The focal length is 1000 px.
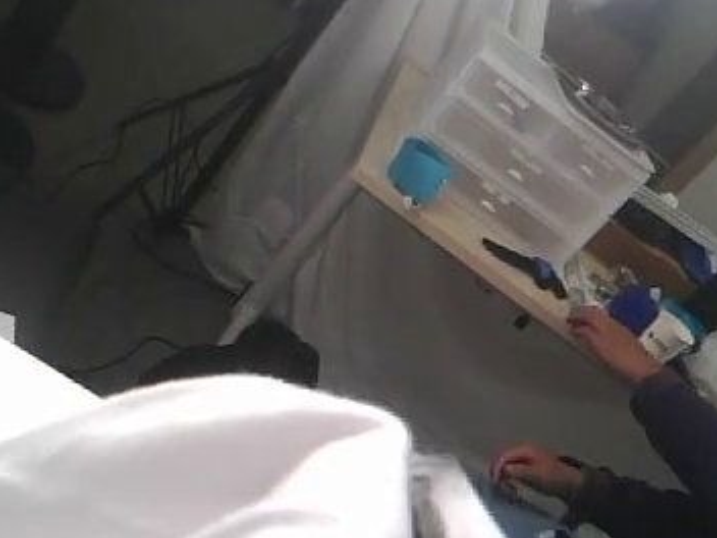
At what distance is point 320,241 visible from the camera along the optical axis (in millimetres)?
2146

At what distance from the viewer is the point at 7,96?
2623mm

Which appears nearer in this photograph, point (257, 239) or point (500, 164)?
point (500, 164)

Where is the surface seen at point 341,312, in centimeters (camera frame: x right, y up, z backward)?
(-4.1, -10.5, -239.5)

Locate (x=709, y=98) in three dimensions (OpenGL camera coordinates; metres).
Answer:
(1.275, 0.617, -3.621)

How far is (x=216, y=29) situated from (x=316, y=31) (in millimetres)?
832

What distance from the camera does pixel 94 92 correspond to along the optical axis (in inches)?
111.68

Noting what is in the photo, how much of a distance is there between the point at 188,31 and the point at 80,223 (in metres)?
0.917

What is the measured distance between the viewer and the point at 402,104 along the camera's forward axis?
193.1 centimetres

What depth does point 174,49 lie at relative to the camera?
3.080 meters

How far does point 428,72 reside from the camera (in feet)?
7.137

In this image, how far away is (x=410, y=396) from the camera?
237.6 cm

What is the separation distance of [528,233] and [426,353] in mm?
671

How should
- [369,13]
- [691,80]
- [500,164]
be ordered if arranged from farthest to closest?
[691,80] → [369,13] → [500,164]

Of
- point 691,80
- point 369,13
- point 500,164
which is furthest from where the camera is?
point 691,80

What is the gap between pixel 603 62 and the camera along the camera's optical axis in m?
3.648

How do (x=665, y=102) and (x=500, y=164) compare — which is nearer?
(x=500, y=164)

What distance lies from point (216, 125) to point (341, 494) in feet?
7.978

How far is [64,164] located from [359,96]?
804mm

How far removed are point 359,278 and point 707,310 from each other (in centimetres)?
81.6

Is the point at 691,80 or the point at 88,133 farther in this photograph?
the point at 691,80

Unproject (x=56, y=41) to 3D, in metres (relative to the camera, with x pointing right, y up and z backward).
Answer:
(-0.881, 0.662, -2.955)

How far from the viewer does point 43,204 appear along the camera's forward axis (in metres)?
2.354
